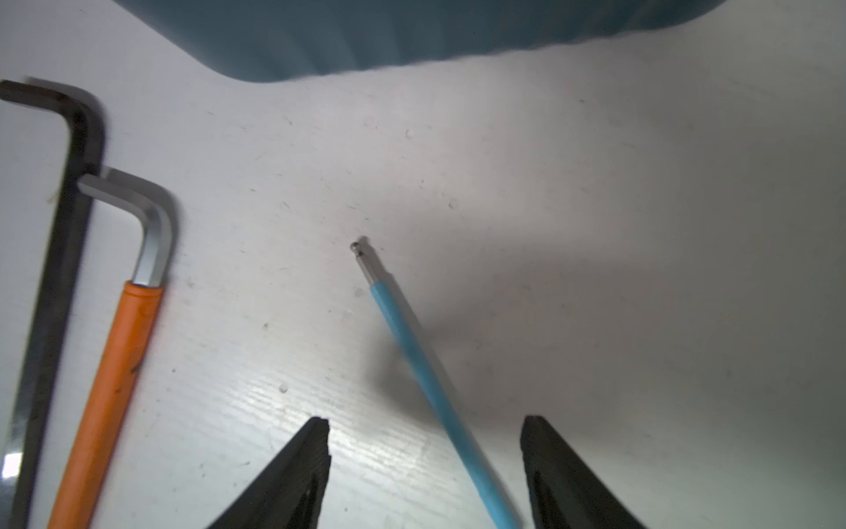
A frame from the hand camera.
Prompt: I need the approach-axis distance from the fingertips to the orange hex key at x=136, y=195.
1) 1.3 cm
2) 5.2 cm
3) 2.6 cm
Response: 2

Prompt: I'm trying to aim at the orange hex key at x=136, y=195 — tell me the sideways and up/down shift.
1) 11.4 cm right, 5.7 cm up
2) 11.4 cm left, 5.7 cm down
3) 11.4 cm left, 5.7 cm up
4) 11.4 cm right, 5.7 cm down
Response: 3

